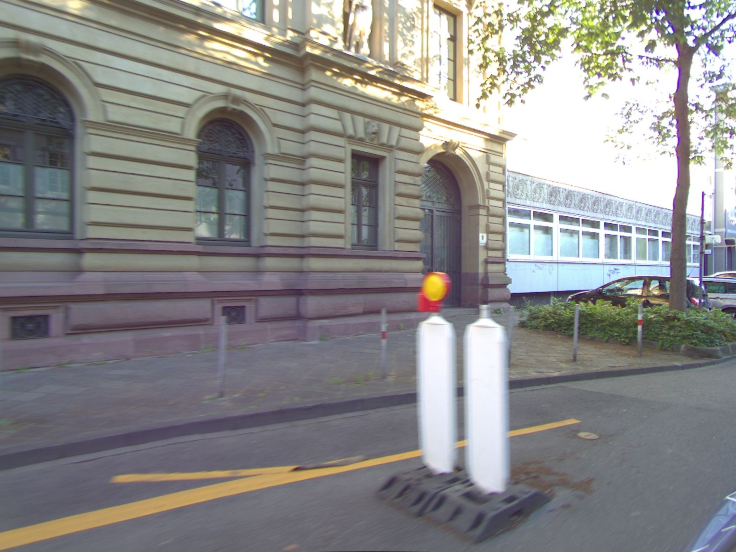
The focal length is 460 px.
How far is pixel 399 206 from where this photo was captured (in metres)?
10.9

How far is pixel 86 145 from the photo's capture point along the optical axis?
7.25 m

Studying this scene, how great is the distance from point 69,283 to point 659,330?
35.5 ft

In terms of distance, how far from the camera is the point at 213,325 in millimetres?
8400

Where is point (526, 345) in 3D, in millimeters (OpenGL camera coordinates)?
(3164, -1328, -9085)

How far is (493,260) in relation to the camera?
14798 mm

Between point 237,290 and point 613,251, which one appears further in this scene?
point 613,251

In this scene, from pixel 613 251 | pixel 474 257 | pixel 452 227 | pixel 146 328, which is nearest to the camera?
pixel 146 328

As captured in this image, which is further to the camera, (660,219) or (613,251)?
(660,219)

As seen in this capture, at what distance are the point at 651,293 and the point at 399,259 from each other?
655 centimetres

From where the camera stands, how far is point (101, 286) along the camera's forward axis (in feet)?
23.7

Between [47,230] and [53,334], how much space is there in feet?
5.47

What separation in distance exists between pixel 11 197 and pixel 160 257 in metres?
2.30

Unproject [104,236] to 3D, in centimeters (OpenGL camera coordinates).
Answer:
(-427, 62, -745)

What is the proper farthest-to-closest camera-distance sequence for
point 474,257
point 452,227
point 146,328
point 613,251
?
1. point 613,251
2. point 452,227
3. point 474,257
4. point 146,328

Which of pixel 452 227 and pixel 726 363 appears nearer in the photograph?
pixel 726 363

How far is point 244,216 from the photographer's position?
31.5 feet

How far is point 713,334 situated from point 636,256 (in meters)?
15.1

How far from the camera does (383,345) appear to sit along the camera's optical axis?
28.7 feet

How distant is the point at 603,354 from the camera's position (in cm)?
823

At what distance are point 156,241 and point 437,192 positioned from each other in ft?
28.8

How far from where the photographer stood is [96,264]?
7339mm

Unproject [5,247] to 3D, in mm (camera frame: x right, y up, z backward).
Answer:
(-5433, 418, -6913)
